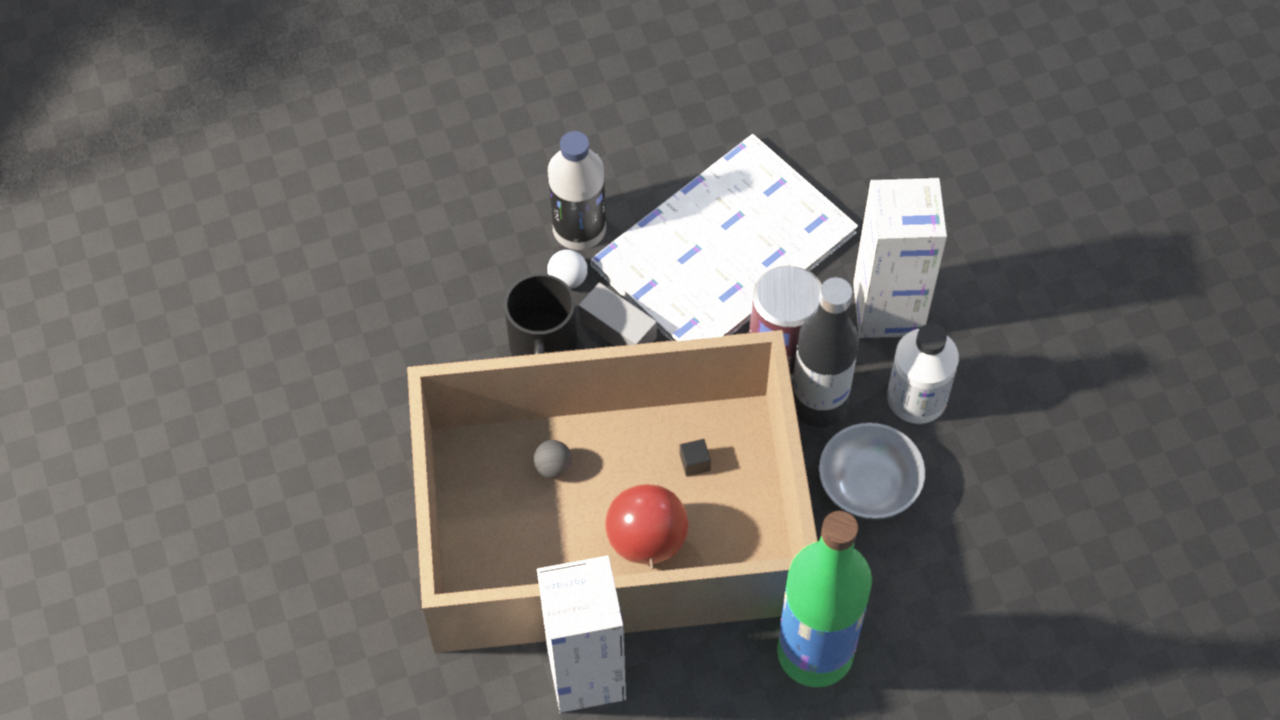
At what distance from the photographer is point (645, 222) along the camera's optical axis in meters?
2.226

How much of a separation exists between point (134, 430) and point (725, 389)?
62.5cm

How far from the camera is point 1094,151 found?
2287 mm

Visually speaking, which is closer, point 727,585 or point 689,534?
point 727,585

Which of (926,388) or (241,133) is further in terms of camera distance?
(241,133)

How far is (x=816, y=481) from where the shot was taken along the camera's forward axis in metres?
2.089

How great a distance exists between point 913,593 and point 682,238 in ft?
1.553

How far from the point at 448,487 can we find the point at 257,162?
0.473m

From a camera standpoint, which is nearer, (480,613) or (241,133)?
(480,613)

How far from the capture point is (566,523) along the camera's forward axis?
6.775 ft

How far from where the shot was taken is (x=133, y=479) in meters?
2.096

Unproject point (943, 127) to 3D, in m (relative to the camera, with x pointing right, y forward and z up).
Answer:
(0.348, 2.304, 0.266)

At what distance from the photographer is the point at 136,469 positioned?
2.101 metres

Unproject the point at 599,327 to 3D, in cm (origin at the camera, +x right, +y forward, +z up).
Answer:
(-4.3, 215.9, 3.5)

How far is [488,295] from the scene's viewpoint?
2.200 meters

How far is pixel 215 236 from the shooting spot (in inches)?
88.15

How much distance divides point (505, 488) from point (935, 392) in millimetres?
454
